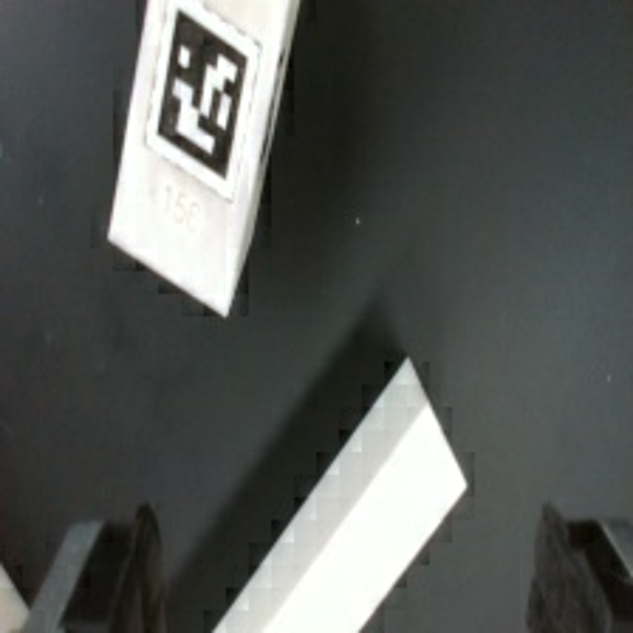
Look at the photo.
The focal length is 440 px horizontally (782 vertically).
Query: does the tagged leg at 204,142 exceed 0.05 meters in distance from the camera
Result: Yes.
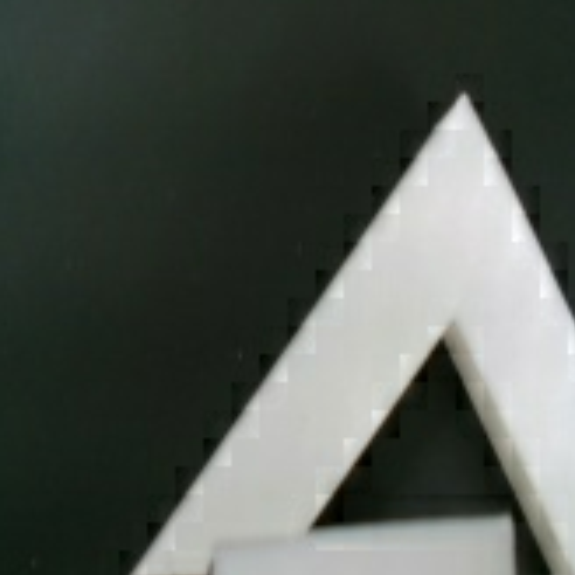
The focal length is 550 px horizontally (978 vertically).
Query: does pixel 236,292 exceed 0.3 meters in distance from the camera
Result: No.
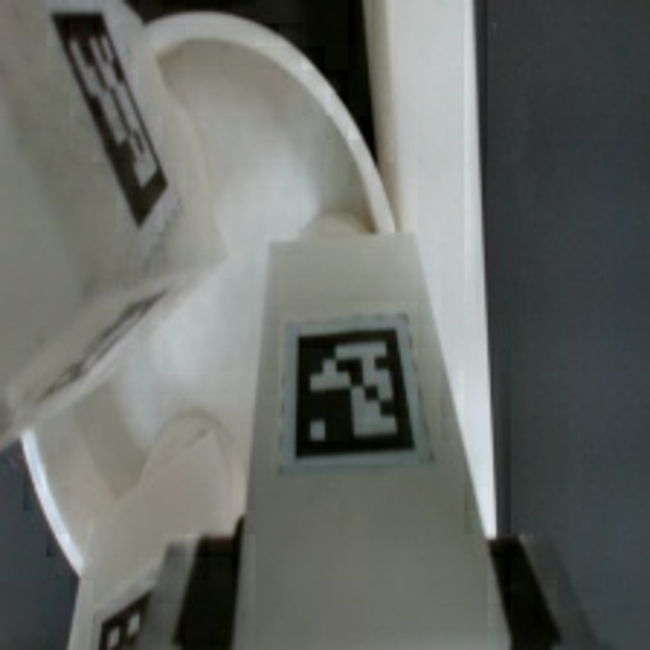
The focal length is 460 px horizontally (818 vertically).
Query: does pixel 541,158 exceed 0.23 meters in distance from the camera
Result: No.
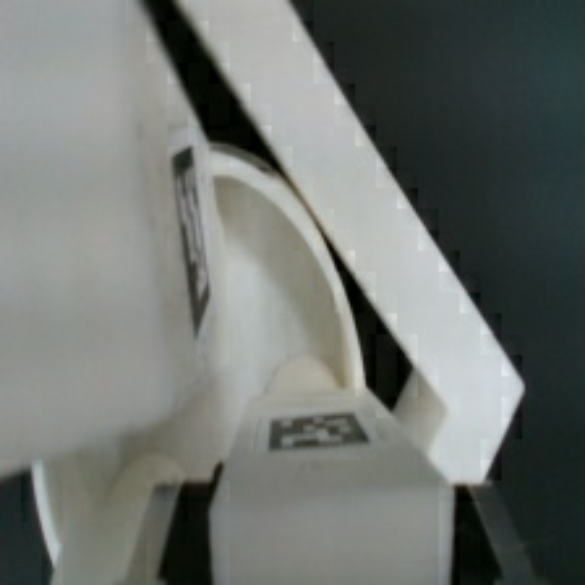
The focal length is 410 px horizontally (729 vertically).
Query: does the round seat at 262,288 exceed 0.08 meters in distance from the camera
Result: Yes.
